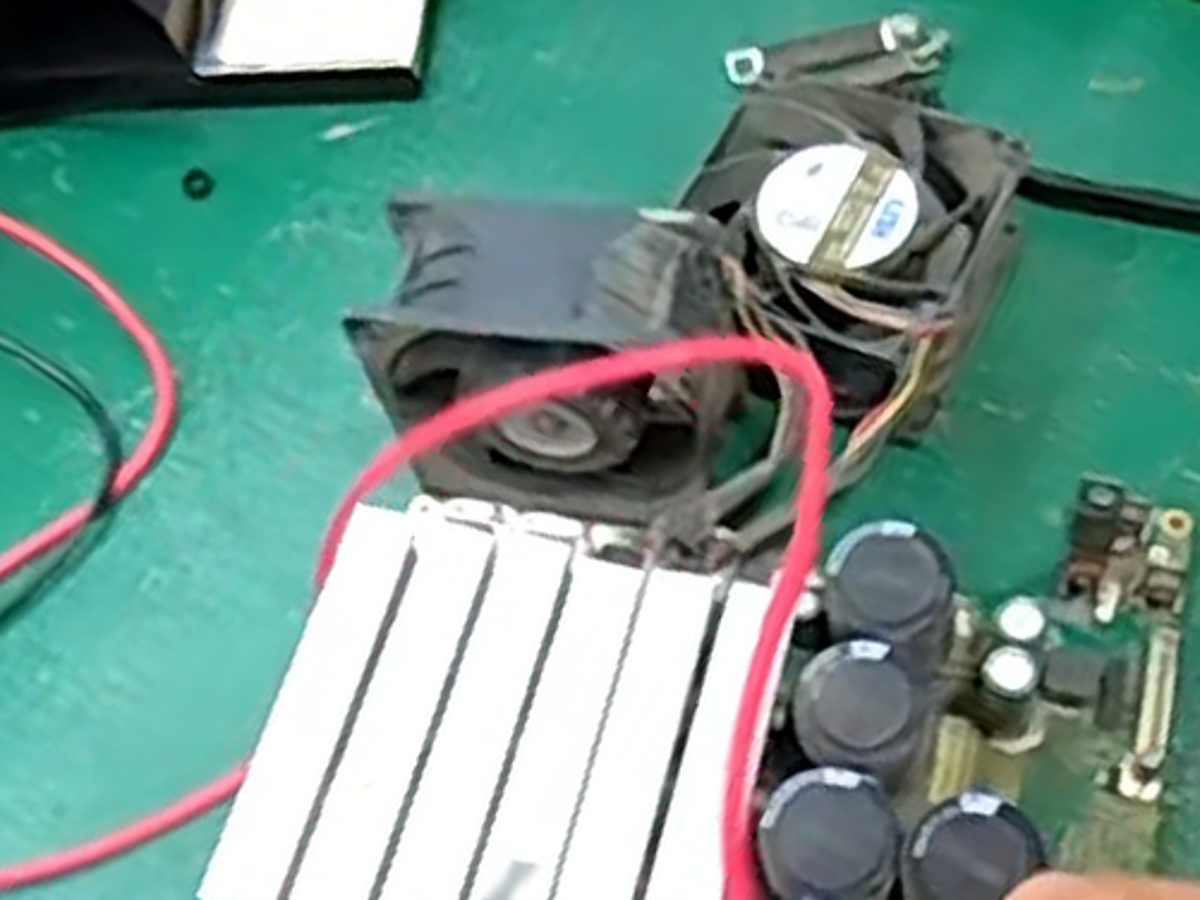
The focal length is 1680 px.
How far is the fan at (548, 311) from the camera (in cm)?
41.0
